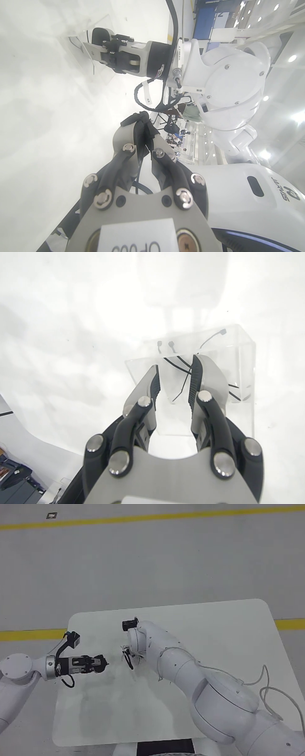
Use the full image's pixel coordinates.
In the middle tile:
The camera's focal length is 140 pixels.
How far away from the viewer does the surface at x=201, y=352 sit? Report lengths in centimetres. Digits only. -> 13
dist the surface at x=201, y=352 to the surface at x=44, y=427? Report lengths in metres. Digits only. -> 0.39
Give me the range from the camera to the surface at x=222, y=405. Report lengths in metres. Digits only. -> 0.08
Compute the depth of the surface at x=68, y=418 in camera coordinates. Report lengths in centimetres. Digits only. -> 31
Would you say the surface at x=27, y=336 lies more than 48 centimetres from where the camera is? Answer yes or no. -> no
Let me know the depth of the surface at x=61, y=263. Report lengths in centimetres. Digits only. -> 13
